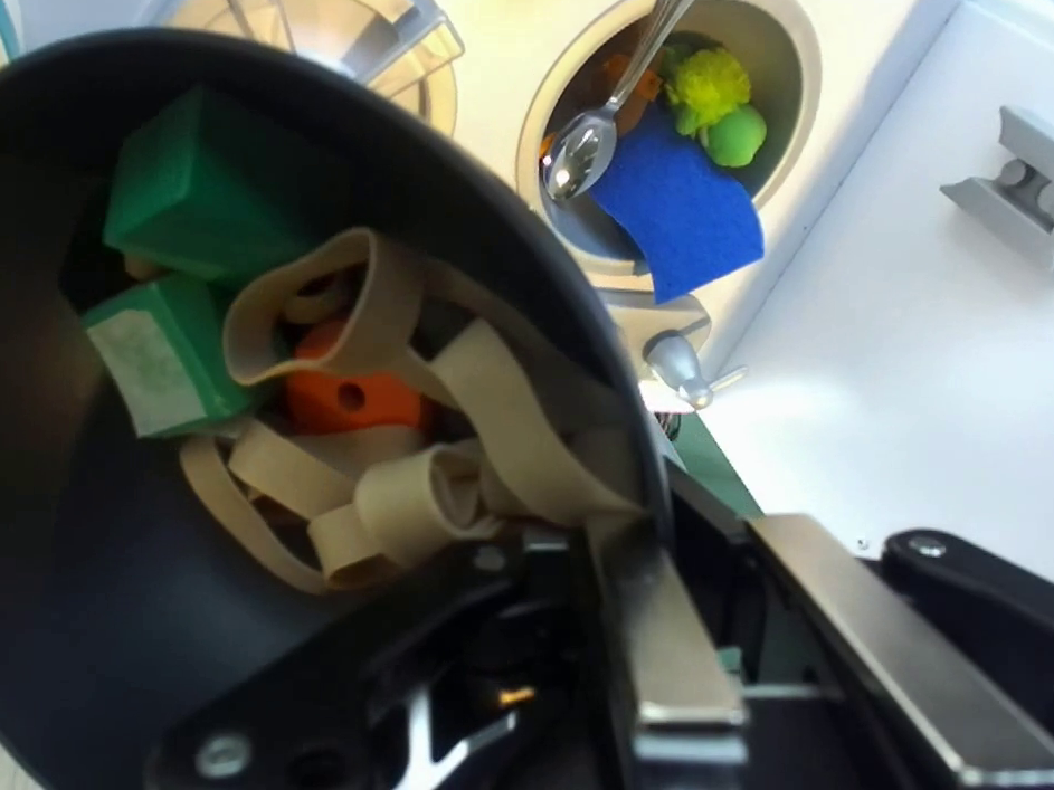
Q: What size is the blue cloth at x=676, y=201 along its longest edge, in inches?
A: About 3.6 in.
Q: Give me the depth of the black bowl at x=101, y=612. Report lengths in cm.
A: About 20.2 cm.
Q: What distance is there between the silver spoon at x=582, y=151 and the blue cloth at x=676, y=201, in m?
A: About 0.061 m.
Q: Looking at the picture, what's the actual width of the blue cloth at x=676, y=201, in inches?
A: About 2.4 in.
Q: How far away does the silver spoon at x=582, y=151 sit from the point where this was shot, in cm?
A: About 42.2 cm.
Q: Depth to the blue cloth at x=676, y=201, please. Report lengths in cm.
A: About 44.2 cm.
